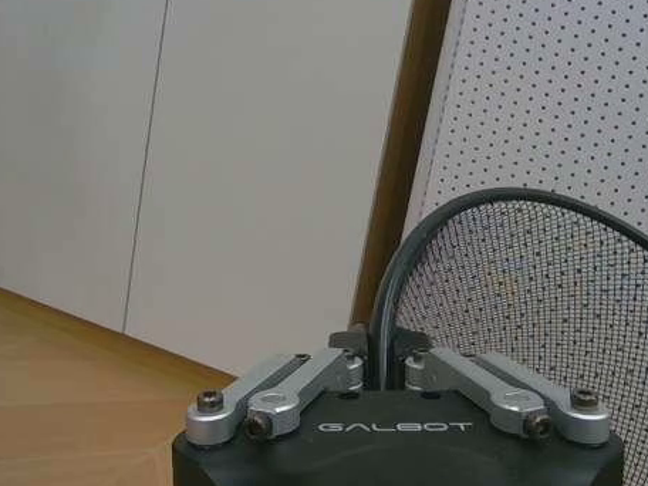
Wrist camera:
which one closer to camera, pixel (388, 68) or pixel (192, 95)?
pixel (388, 68)
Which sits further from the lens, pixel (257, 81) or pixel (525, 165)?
pixel (257, 81)
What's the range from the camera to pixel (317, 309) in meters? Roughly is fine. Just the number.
0.81
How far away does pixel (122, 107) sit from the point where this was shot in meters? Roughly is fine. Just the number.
0.90
